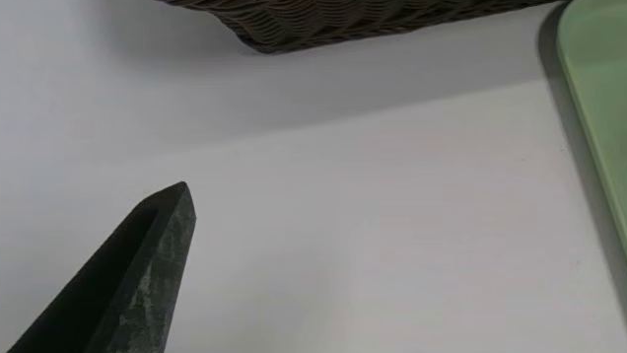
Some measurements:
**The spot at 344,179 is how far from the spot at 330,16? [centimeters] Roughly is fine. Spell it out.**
Eight centimetres.

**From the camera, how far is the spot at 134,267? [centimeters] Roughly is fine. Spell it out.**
Ten centimetres.

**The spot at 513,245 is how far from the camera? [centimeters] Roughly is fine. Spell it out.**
Thirty-one centimetres.

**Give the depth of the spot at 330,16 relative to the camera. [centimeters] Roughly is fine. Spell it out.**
Thirty-three centimetres.

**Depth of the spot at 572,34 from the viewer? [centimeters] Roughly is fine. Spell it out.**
Thirty-five centimetres.

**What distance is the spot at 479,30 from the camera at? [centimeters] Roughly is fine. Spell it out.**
Thirty-six centimetres.

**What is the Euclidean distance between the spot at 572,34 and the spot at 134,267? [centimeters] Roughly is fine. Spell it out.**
Thirty-two centimetres.

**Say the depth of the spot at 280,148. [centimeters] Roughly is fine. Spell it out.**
Thirty-five centimetres.

